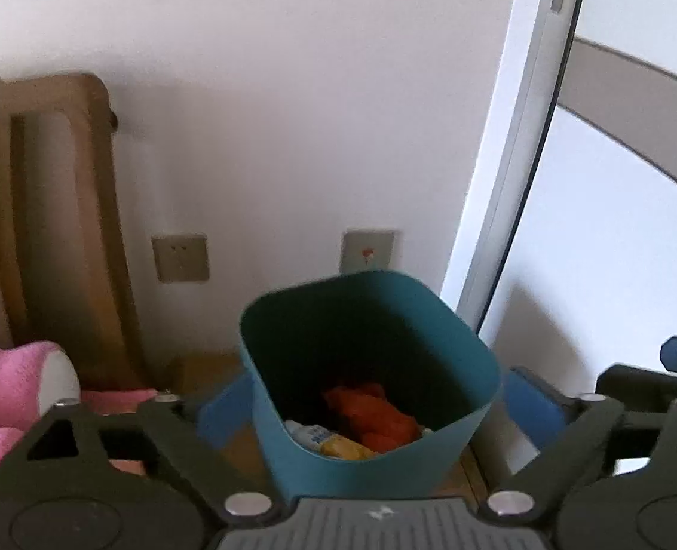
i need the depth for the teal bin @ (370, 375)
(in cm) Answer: 61.3 cm, roughly.
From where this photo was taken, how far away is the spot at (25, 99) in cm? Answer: It's about 37.2 cm away.
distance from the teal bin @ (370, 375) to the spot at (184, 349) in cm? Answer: Estimated: 31.2 cm.
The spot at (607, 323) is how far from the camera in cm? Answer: It's roughly 43.9 cm from the lens.
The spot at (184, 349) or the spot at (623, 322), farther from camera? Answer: Farther: the spot at (184, 349)
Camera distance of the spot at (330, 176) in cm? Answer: Roughly 59.9 cm from the viewpoint.
